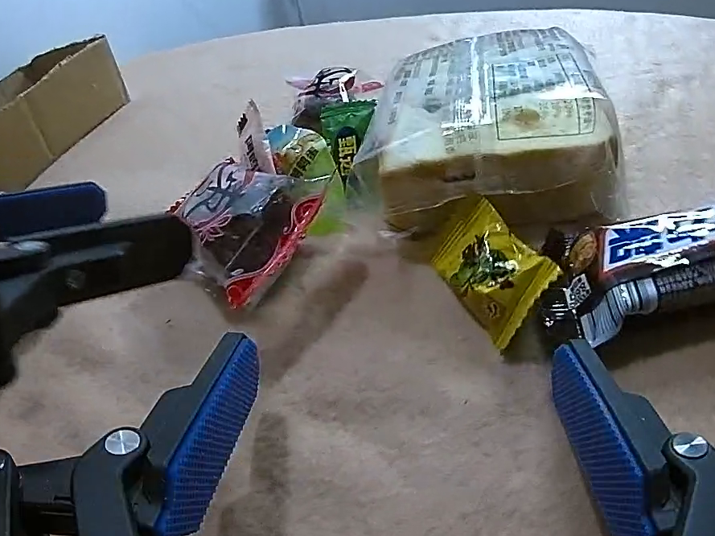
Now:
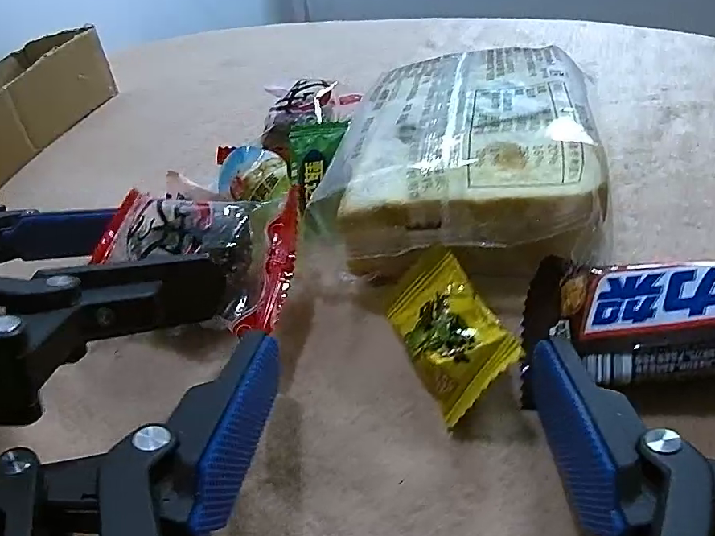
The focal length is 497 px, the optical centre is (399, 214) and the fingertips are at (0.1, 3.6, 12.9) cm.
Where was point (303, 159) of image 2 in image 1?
[336, 136]
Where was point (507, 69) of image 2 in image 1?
[518, 46]
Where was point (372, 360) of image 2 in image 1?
[422, 300]
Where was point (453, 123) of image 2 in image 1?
[477, 89]
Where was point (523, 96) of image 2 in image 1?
[535, 66]
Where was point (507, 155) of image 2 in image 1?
[526, 115]
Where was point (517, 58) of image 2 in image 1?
[524, 37]
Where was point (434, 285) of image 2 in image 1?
[472, 230]
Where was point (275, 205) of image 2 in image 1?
[316, 176]
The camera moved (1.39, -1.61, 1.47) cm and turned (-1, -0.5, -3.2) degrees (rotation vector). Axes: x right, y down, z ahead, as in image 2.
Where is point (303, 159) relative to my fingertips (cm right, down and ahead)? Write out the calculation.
Same point in image 1: (336, 136)
Lens distortion: small
Without the rotation = (336, 136) rotated by (1, 0.5, 3.2) degrees = (345, 124)
Shift in x = 345 - 303 = 42 px
Pixels from centre = 345 - 399 = -54 px
Depth = (focal length × move right - pixels from centre × move ahead) / shift = (497 × 1.39 - (-54) × 1.47) / 42 = (690.83 - (-79.38)) / 42 = 770.21 / 42 = 18.3 cm
Right of the camera = (x - centre x) × depth / focal length = (303 - 399) × 18.3 / 497 = -3.5 cm
Down from the camera = (y - centre y) × depth / focal length = (159 - 214) × 18.3 / 497 = -2.0 cm
Offset = (right, down, depth) - fingertips = (-3.5, -2.0, 18.3) - (0.1, 3.6, 12.9) = (-3.6, -5.6, 5.4) cm
Would the fingertips close on that exact spot? no
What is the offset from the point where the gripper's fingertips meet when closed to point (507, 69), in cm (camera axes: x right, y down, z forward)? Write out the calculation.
Same point in image 1: (518, 46)
Lens distortion: too large to triangulate
Depth by eye ≈ 18.2 cm
Right of the camera ≈ 4.2 cm
Down from the camera ≈ -5.6 cm
Offset = (right, down, depth) - fingertips = (4.2, -5.6, 18.2) - (0.1, 3.6, 12.9) = (4.1, -9.2, 5.3) cm
Would the fingertips close on that exact spot? no
